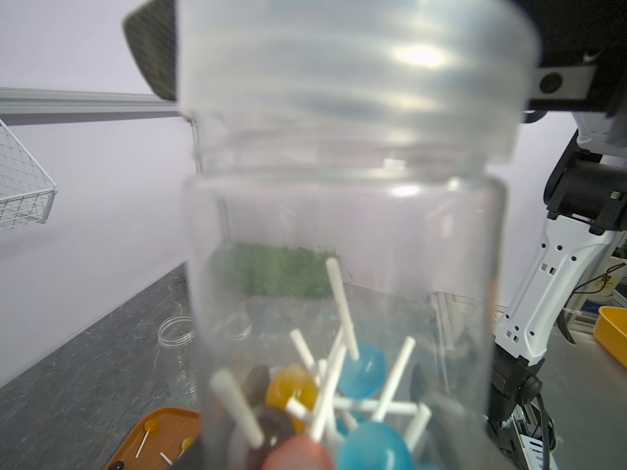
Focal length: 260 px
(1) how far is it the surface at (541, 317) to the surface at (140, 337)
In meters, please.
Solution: Best guess: 0.677 m.
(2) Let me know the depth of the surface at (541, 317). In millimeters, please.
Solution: Looks like 318 mm.
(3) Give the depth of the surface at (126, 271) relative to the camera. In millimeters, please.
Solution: 647 mm from the camera.
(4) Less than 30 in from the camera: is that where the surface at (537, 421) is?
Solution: Yep.
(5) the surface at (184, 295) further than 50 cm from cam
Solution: Yep.
